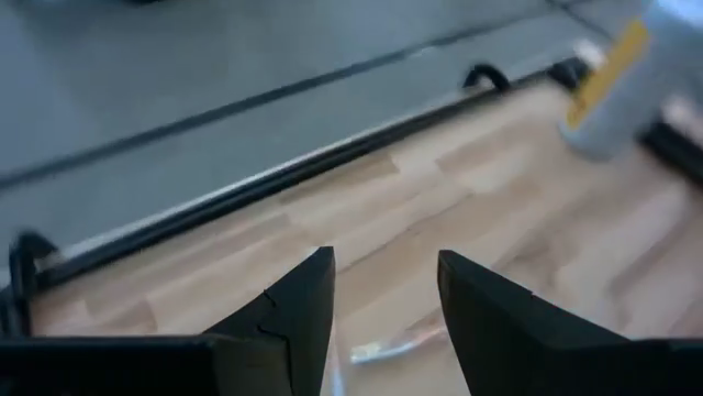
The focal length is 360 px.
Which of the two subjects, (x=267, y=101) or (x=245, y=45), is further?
(x=245, y=45)

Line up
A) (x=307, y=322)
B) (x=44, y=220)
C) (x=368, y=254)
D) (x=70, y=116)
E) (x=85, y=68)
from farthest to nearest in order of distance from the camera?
(x=85, y=68) → (x=70, y=116) → (x=44, y=220) → (x=368, y=254) → (x=307, y=322)

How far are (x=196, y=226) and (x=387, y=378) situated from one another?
0.912 feet

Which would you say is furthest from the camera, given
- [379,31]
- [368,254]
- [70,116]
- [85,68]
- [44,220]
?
[379,31]

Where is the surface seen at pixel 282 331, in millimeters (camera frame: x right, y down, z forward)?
(-12, 22, 60)

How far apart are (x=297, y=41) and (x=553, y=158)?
75.73 inches

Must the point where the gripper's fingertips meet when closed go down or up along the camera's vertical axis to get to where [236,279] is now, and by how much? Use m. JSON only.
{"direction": "down", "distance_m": 0.068}

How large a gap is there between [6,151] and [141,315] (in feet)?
5.574

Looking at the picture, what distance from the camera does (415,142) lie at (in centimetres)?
54.2

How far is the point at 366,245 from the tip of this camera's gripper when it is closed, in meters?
0.328

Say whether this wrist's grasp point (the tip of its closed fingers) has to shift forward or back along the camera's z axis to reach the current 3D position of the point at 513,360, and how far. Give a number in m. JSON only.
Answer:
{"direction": "back", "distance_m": 0.044}

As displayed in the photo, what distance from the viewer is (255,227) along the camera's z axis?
43.7 centimetres

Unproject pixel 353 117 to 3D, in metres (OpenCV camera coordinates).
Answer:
(-0.007, -0.426, 1.792)

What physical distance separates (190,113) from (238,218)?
1486 mm

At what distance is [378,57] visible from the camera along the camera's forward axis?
6.906ft

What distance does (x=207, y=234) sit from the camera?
16.72 inches

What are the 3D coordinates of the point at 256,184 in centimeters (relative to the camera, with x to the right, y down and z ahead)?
(-12.6, -2.3, 45.8)

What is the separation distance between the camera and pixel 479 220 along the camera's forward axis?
472 mm

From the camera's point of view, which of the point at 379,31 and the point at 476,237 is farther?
the point at 379,31

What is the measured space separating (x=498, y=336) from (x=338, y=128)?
1.712m

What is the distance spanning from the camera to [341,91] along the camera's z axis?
189.8cm

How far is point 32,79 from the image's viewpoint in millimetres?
1733

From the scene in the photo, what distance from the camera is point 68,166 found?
1467 millimetres

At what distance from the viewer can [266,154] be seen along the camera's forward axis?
159.9 centimetres

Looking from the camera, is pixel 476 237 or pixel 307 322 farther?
pixel 476 237

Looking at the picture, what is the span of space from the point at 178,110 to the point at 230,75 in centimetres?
35.0

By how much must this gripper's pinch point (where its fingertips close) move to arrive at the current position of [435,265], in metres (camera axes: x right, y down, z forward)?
(0.088, 0.058, 0.320)
